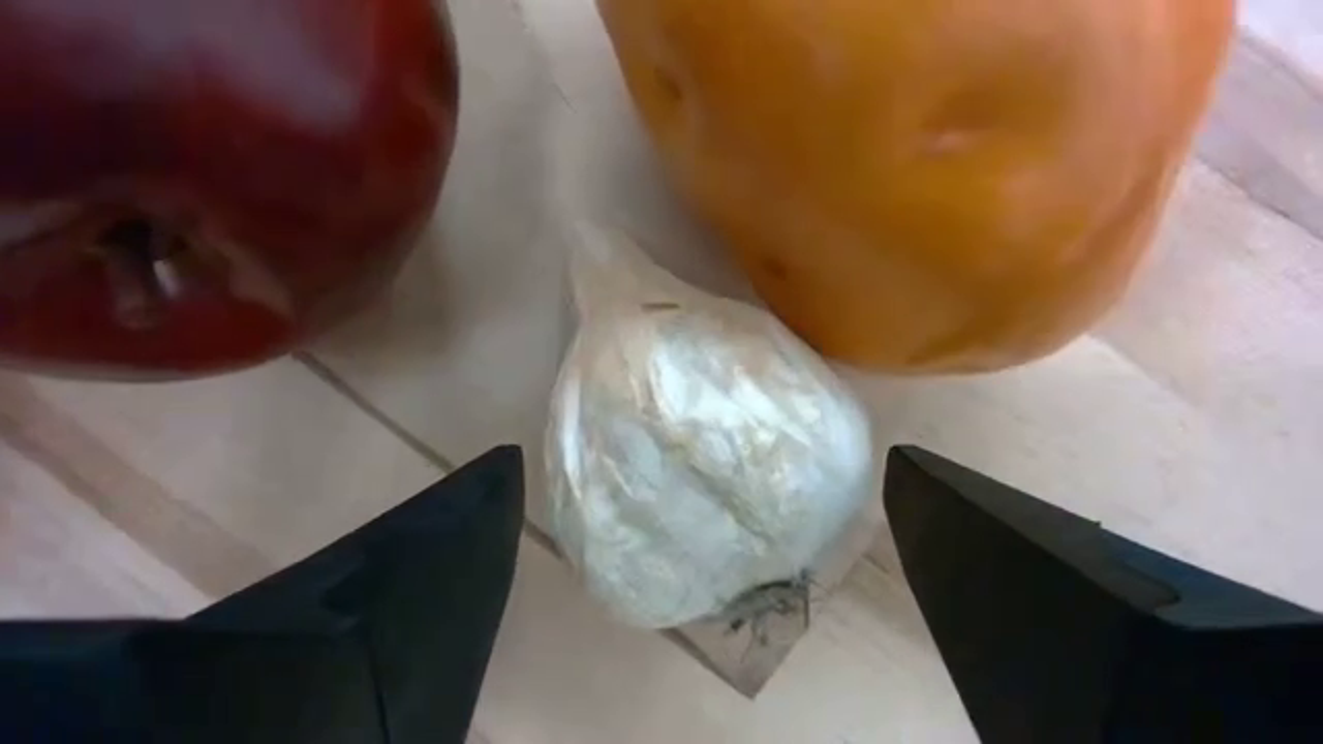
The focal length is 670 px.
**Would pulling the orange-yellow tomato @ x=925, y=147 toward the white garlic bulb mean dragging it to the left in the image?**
yes

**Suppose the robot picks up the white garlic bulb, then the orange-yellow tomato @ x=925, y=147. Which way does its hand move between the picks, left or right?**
right

